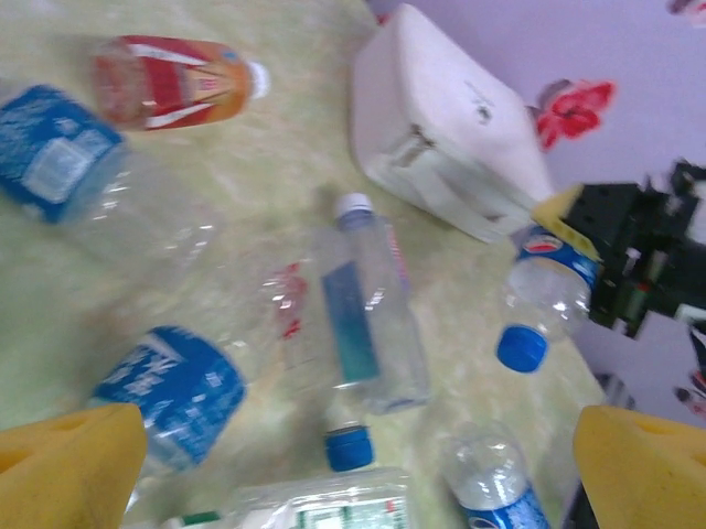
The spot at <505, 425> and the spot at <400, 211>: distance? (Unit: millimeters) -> roughly 248mm
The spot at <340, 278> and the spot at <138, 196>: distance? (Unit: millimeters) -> roughly 155mm
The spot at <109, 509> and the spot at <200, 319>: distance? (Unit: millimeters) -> roughly 210mm
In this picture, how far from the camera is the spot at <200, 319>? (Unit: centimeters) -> roughly 28.6cm
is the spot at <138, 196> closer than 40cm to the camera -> yes
